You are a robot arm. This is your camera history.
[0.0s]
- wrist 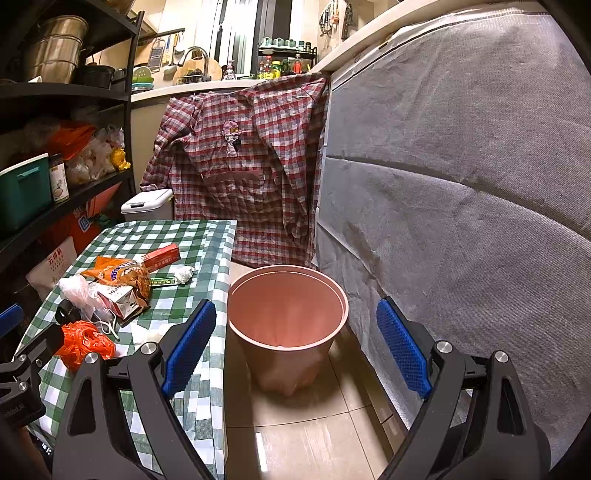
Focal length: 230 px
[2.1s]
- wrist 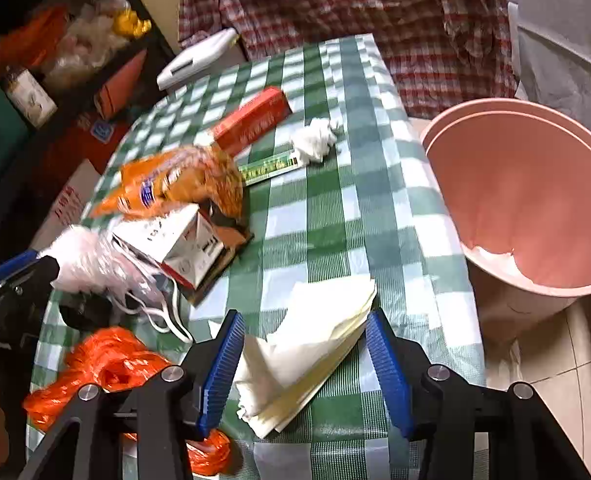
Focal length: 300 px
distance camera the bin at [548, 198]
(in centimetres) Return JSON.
{"answer_cm": 29.6}
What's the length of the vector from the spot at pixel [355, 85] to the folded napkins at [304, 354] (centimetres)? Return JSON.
{"answer_cm": 29.6}
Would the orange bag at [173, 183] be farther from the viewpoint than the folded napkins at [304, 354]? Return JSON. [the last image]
{"answer": true}
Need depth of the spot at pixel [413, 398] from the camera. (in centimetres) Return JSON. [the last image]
{"answer_cm": 6.6}
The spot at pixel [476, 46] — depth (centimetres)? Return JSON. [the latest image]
{"answer_cm": 39.4}
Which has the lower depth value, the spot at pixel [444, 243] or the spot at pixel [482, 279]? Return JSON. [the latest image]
{"answer": "spot at pixel [444, 243]"}
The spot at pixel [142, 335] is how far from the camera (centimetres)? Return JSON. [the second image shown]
{"answer_cm": 21.3}
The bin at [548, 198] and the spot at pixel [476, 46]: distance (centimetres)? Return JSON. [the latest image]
{"answer_cm": 32.1}
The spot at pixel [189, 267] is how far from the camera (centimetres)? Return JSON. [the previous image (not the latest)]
{"answer_cm": 41.2}
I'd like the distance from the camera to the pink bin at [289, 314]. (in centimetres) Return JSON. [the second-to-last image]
{"answer_cm": 58.6}
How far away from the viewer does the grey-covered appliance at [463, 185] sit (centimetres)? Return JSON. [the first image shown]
{"answer_cm": 17.9}
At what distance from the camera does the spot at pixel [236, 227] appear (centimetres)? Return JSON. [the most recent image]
{"answer_cm": 21.7}
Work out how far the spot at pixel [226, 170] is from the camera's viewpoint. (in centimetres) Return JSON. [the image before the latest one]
{"answer_cm": 87.4}
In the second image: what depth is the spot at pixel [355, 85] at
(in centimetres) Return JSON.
{"answer_cm": 30.4}
